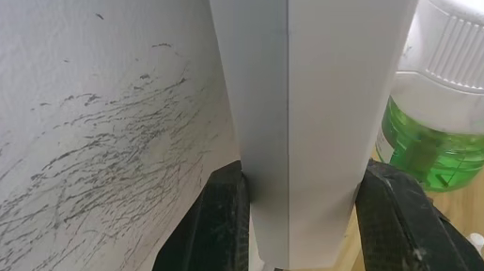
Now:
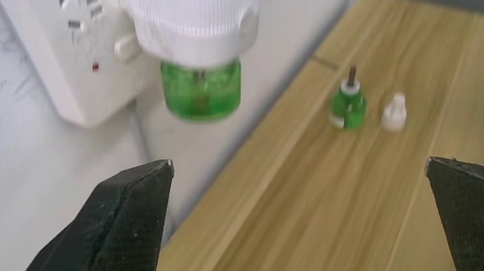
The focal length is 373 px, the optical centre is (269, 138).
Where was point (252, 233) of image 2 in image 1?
out of view
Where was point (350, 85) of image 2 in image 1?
hidden
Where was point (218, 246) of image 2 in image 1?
out of view
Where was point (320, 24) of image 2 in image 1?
hidden
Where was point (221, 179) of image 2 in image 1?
out of view
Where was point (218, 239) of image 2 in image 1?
out of view
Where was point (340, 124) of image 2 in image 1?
hidden
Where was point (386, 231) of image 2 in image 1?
out of view
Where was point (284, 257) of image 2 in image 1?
out of view
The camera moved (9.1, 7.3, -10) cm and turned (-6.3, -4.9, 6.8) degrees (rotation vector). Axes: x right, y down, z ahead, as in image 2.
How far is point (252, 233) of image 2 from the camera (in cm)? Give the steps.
Same point in image 1: out of view, so can't triangulate
Estimated depth ≈ 37.0 cm
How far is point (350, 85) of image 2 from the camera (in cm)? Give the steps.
Same point in image 1: hidden, so can't triangulate
Estimated depth ≈ 42.3 cm
